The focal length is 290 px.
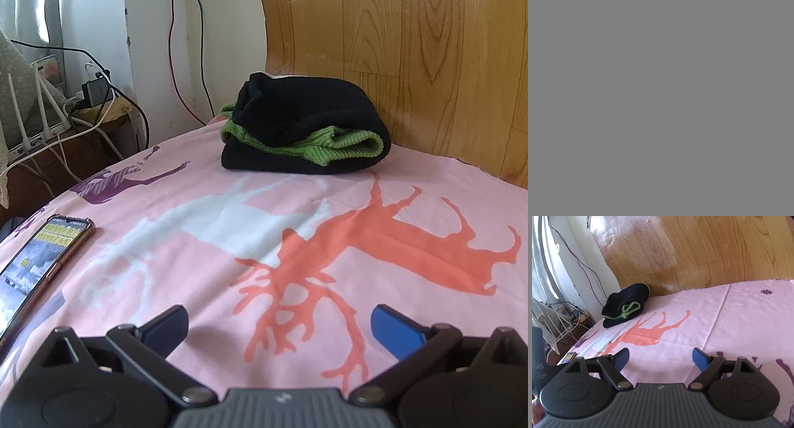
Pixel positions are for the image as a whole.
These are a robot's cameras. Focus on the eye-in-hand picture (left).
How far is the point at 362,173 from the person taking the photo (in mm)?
287

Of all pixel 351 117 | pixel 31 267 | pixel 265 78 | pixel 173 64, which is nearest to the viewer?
pixel 31 267

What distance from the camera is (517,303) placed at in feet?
0.436

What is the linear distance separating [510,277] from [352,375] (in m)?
0.146

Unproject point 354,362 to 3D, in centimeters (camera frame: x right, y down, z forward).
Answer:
(4.4, 7.2, 12.3)

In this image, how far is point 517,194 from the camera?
25.9 cm

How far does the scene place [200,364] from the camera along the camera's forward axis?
0.423 ft

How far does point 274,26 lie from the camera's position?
414mm

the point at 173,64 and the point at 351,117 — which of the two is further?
the point at 173,64

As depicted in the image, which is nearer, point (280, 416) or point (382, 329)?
point (280, 416)

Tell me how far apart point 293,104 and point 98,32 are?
1.609 ft

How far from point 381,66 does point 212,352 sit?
40.6cm

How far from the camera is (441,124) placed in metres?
0.339

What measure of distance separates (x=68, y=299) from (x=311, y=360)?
0.535 feet

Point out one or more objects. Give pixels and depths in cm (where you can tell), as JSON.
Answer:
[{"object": "pink deer-print sheet", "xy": [413, 191], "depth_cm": 25.7}, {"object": "wooden headboard", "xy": [452, 62], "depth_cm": 28.7}, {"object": "phone", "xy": [30, 280]}]

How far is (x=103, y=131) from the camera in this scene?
1.553 ft

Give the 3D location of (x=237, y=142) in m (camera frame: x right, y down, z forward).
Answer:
(-0.028, -0.076, 0.305)

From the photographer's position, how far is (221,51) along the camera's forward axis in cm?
49.7
